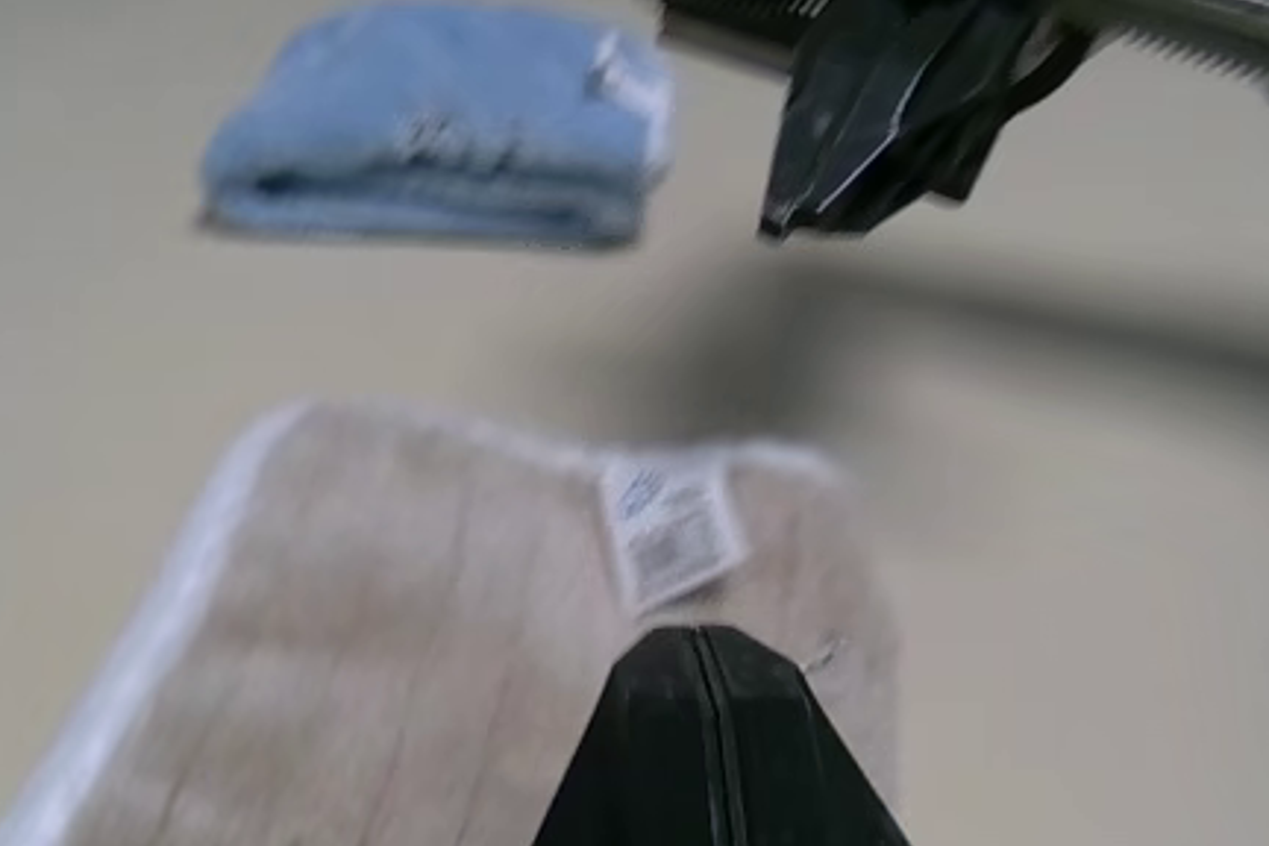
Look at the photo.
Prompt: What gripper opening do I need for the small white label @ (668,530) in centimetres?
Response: 2.5 cm, roughly.

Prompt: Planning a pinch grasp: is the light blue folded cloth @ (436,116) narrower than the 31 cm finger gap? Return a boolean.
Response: True

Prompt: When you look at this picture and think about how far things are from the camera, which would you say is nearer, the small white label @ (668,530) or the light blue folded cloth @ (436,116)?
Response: It looks like the small white label is nearer.

